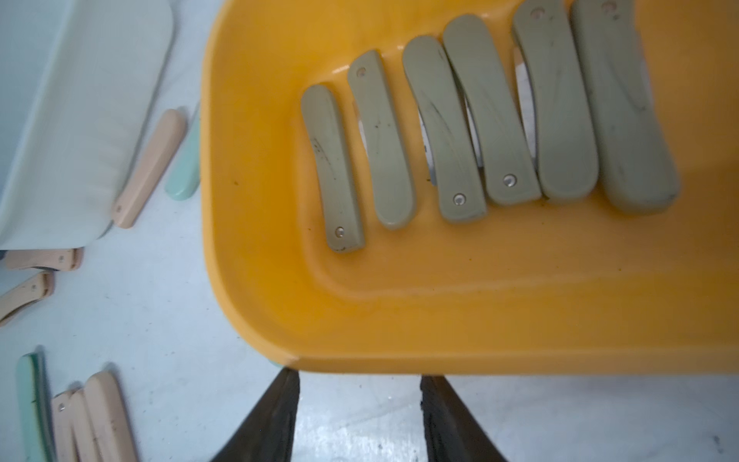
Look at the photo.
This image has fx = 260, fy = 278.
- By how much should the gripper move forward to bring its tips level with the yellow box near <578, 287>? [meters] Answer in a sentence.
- Along the tool axis, the yellow box near <578, 287> sits beyond the tool tip by 0.033 m.
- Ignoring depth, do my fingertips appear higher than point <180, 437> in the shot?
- Yes.
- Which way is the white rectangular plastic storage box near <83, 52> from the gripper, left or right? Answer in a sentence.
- The lateral correction needed for the white rectangular plastic storage box near <83, 52> is to the left.
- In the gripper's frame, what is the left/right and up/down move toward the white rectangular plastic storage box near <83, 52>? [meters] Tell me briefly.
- The gripper should go 0.186 m left and 0.110 m up.
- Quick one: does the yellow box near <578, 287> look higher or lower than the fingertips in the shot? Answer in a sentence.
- In the shot, the yellow box near <578, 287> appears higher than the fingertips.
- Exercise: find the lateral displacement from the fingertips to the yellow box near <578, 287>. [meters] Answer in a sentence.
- The sideways correction needed to align the end effector with the yellow box near <578, 287> is 0.098 m right.
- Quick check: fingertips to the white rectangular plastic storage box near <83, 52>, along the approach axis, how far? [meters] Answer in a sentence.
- For the fingertips to be even with the white rectangular plastic storage box near <83, 52>, the arm must advance 0.139 m.
